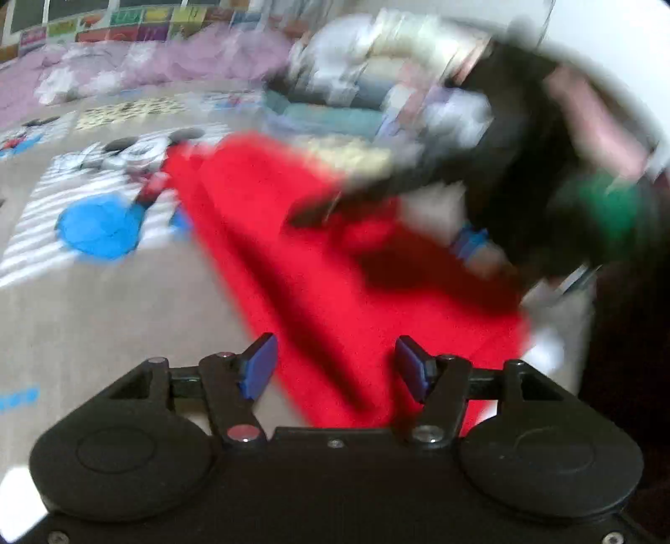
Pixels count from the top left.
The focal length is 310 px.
Question: the depth at point column 304, row 346?
Answer: 5.9 inches.

Question: Next, the distance between point column 304, row 346 and point column 570, row 167.
Answer: 6.8 inches.

Question: Measure point column 159, row 259 to point column 126, row 327, straight line.
Answer: 2.4 inches.

Question: What distance separates point column 385, row 114 from the camera?
Answer: 21.5 inches.

Question: please estimate depth for point column 157, row 299
Answer: 6.1 inches.

